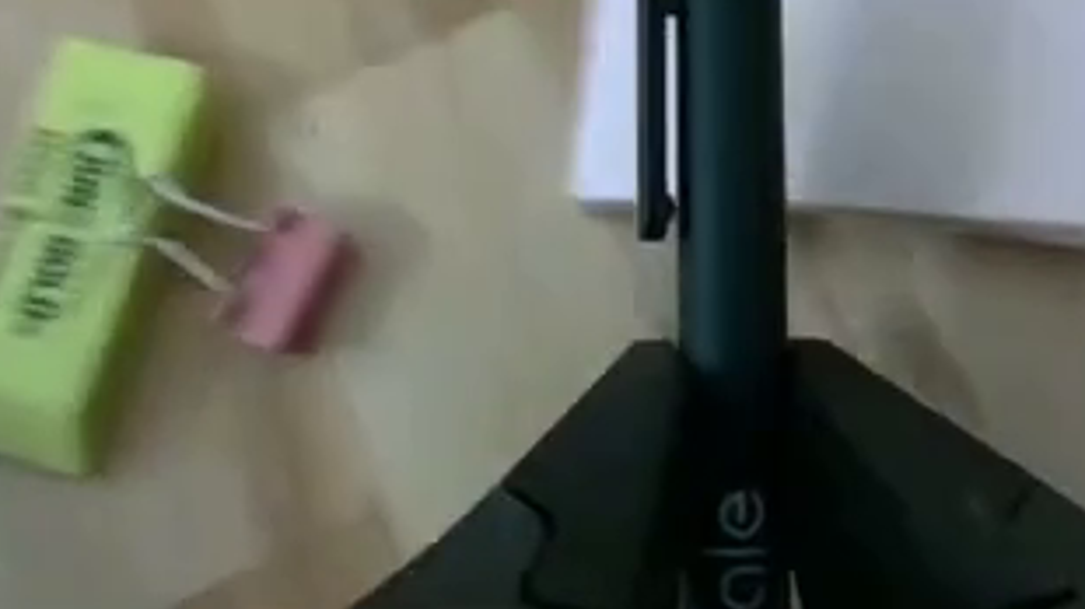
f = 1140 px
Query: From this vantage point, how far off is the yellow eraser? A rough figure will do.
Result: 5 inches
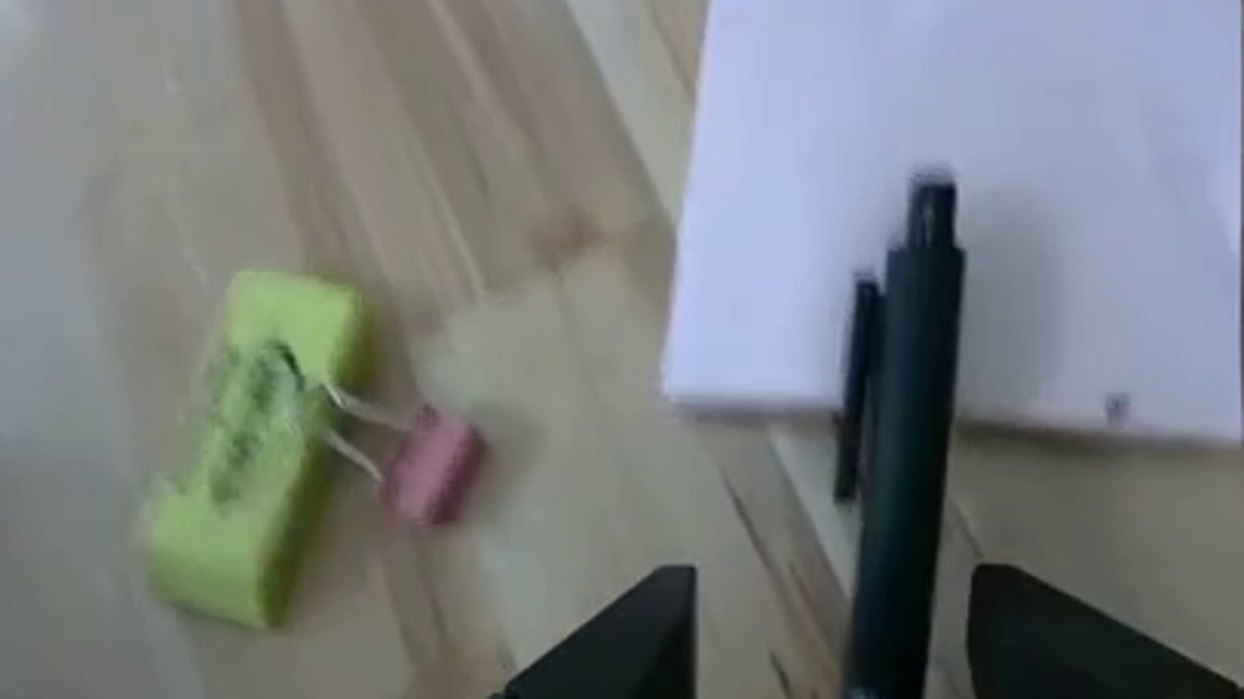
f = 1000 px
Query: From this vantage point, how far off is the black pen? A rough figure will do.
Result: 5 inches
